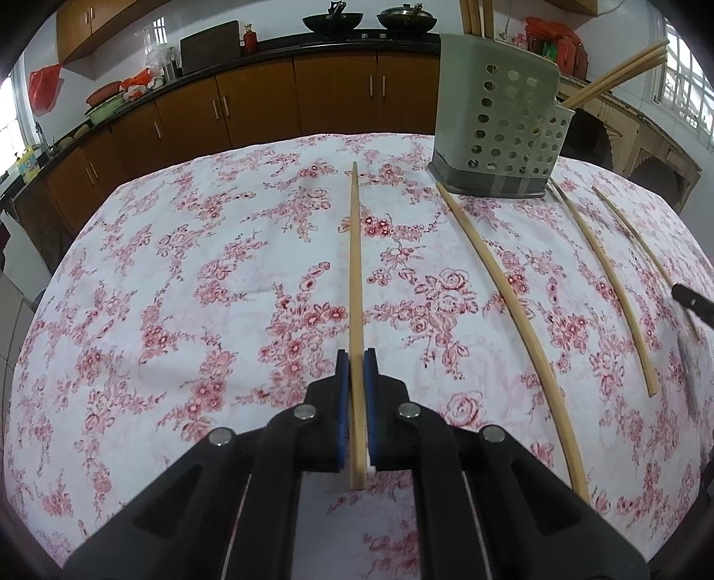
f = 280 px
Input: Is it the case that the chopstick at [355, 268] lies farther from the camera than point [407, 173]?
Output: No
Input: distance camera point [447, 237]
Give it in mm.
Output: 188 mm, roughly.
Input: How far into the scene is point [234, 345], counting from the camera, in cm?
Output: Looks like 13.8 cm.
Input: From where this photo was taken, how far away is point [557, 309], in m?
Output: Point [557, 309] sits about 0.146 m away.
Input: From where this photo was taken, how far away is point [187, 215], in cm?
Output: I'd say 22.0 cm.
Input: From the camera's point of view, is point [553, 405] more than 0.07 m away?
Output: Yes
